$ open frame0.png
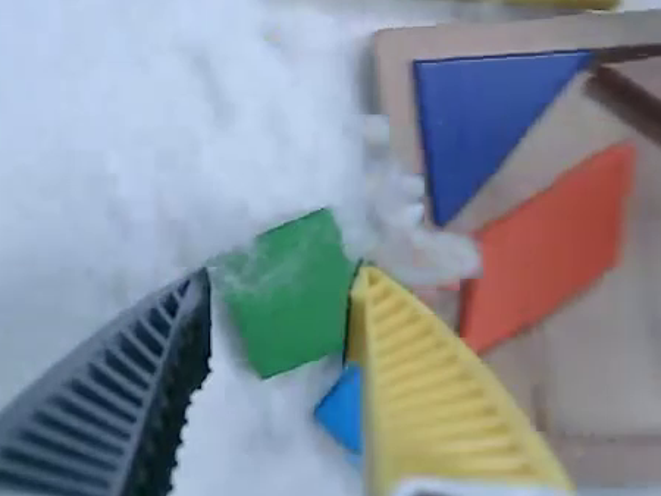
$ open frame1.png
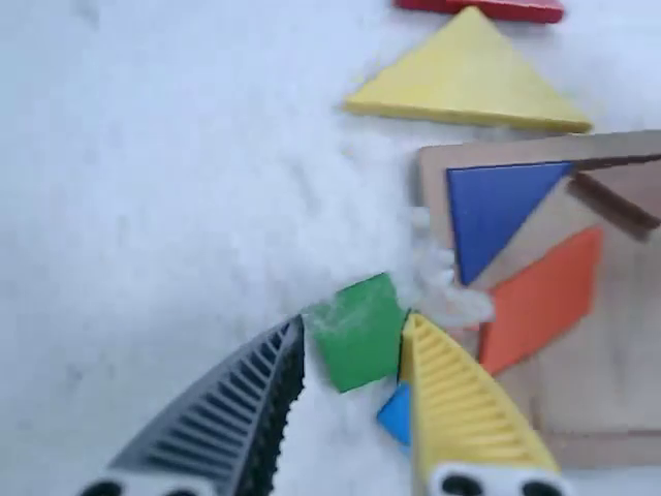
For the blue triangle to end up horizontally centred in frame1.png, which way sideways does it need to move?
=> Left.
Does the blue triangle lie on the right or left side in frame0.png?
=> Right.
